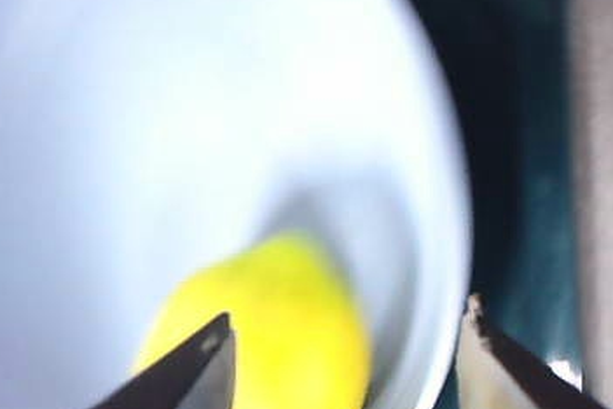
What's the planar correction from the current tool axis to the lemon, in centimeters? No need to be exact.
2 left, 3 down

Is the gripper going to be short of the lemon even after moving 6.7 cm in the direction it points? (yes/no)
no

